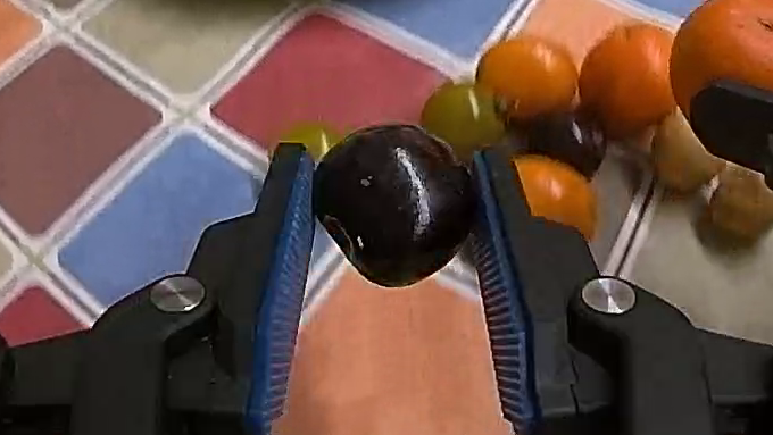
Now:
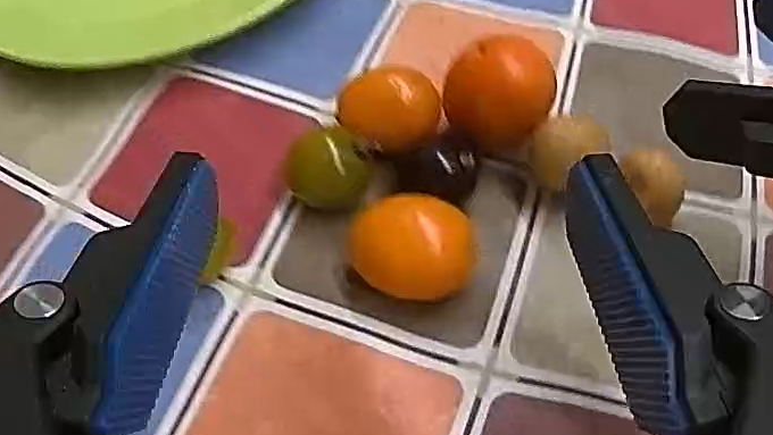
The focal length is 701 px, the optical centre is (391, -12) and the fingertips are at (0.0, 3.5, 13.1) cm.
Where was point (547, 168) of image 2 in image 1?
[669, 163]
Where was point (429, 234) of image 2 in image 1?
[556, 197]
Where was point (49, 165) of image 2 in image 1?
[171, 74]
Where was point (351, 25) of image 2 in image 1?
out of view
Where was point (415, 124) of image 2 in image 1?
[553, 93]
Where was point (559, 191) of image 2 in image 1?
[676, 184]
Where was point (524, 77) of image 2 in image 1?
[662, 69]
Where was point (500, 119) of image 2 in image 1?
[636, 104]
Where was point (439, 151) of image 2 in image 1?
[573, 123]
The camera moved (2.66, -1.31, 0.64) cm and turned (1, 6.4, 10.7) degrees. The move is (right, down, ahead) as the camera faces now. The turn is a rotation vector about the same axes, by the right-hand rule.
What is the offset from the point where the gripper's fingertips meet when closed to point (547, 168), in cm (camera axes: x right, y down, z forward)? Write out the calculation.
Same point in image 1: (669, 163)
Lens distortion: too large to triangulate
Depth ~ 21.1 cm
Right of the camera ~ 4.9 cm
Down from the camera ~ 5.7 cm
Offset = (right, down, depth) - fingertips = (4.9, 5.7, 21.1) - (0.0, 3.5, 13.1) = (4.9, 2.2, 8.0) cm
Between the fingers? no
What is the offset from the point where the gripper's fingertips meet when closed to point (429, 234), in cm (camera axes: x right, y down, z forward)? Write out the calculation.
Same point in image 1: (556, 197)
Lens distortion: too large to triangulate
Depth ~ 18.7 cm
Right of the camera ~ 1.0 cm
Down from the camera ~ 6.9 cm
Offset = (right, down, depth) - fingertips = (1.0, 6.9, 18.7) - (0.0, 3.5, 13.1) = (1.0, 3.4, 5.6) cm
Between the fingers? no
